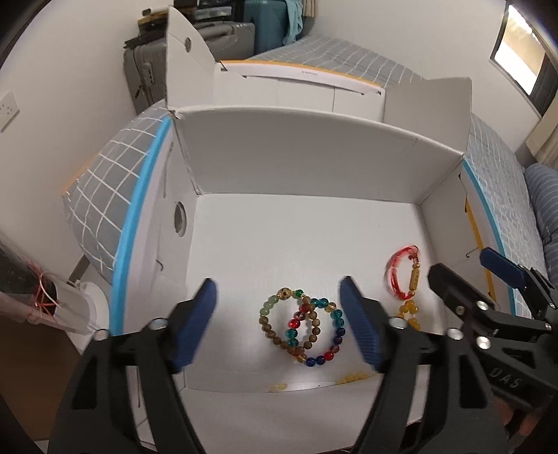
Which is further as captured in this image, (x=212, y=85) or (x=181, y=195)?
(x=212, y=85)

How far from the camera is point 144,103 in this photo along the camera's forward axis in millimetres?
528

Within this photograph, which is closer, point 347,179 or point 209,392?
point 209,392

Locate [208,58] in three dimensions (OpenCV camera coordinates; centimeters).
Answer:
(-10.4, -25.7, 23.4)

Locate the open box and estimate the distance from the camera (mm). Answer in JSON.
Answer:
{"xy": [300, 164], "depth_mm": 214}

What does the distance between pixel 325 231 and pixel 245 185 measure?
10.6cm

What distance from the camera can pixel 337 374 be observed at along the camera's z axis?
17.4 centimetres

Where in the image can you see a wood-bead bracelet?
[279,324]

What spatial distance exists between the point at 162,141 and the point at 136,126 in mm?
272

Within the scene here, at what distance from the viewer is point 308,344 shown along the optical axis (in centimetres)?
18.0

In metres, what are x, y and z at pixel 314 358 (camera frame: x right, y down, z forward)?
(0.036, 0.125, 0.179)

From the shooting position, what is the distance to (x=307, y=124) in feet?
0.55

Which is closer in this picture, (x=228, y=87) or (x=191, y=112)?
(x=191, y=112)

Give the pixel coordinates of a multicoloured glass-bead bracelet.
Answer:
[326, 335]

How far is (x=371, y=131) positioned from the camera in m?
0.17

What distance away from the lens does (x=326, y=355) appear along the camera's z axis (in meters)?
0.18

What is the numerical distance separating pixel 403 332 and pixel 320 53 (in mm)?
1019

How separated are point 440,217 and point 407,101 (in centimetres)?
22.1

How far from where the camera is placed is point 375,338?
0.07 m

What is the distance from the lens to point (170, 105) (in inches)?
5.48
